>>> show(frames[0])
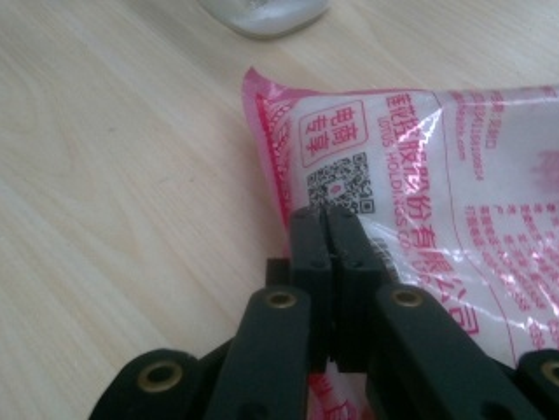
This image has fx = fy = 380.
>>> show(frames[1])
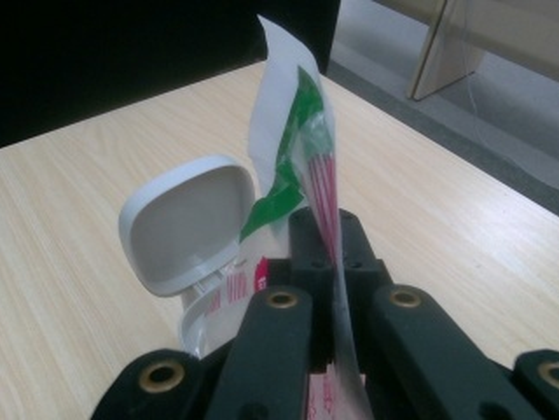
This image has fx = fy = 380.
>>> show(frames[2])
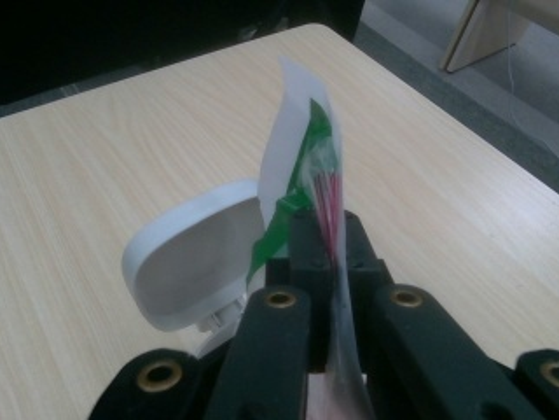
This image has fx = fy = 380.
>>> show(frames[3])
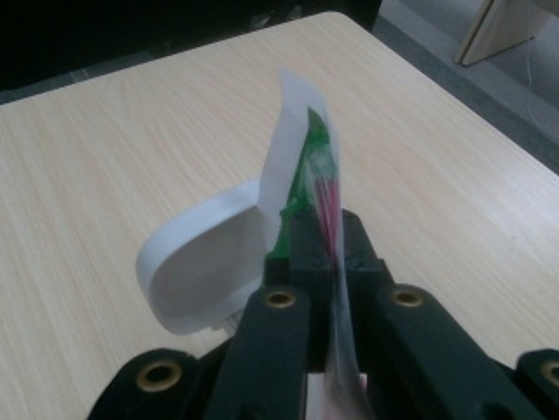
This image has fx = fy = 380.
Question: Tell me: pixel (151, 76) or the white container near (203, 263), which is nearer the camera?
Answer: The white container near (203, 263).

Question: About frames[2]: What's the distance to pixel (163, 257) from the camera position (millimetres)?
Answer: 143 millimetres.

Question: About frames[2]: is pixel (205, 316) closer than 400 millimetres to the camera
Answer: Yes.

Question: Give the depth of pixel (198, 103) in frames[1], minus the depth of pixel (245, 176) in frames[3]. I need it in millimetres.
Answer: 161 millimetres.

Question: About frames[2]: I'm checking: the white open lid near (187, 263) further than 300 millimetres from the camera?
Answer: No.

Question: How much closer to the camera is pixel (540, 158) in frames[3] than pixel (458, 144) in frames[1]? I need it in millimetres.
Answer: 228 millimetres.

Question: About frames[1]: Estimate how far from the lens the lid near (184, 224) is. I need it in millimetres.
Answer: 195 millimetres.

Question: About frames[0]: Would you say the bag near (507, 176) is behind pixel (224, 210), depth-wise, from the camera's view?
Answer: No.

